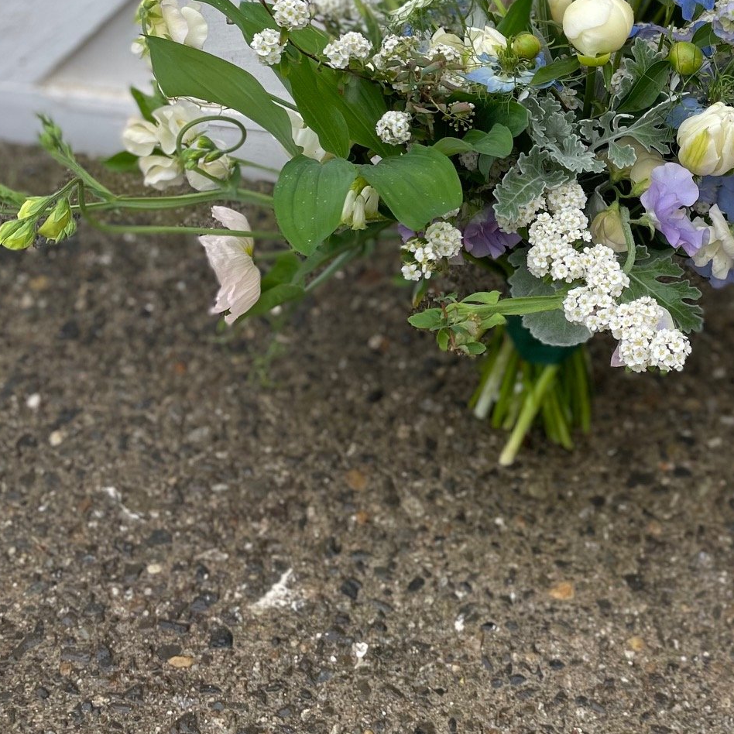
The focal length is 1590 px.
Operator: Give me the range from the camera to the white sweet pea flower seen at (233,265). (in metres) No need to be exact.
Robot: about 0.92 metres
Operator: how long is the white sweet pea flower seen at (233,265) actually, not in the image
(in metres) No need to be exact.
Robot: about 0.07 metres
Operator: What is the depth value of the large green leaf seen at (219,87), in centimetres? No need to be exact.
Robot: about 89 centimetres
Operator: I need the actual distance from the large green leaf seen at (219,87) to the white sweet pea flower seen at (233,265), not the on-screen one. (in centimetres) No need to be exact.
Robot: about 11 centimetres
